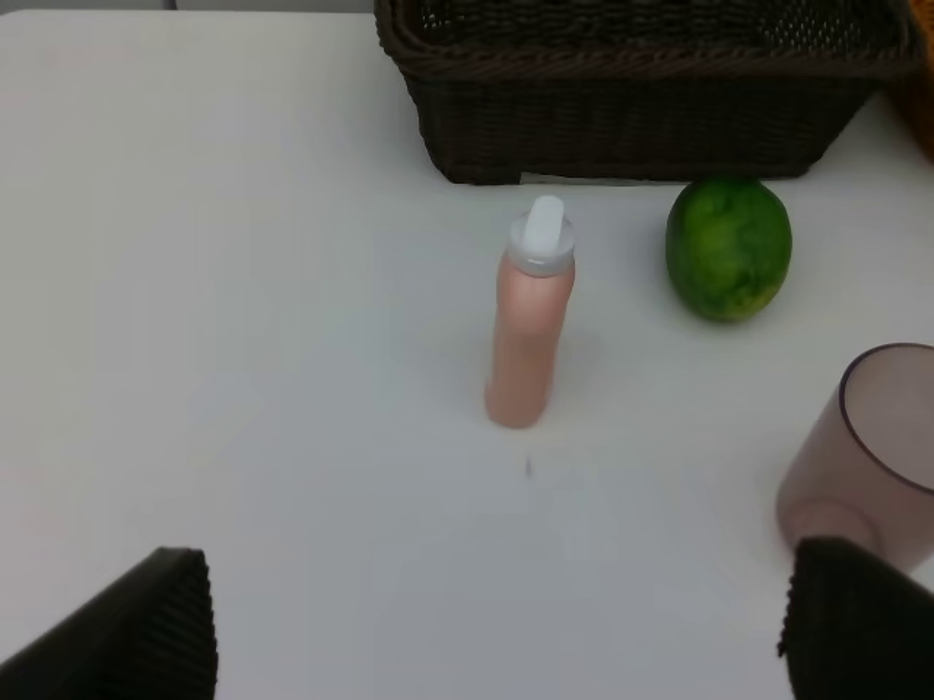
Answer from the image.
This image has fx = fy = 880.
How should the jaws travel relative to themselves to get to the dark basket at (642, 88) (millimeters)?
88 right, 21 up, 386 forward
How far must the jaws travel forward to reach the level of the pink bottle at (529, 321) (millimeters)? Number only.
241
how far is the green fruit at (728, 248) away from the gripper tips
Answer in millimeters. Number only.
351
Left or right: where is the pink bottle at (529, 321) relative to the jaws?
right
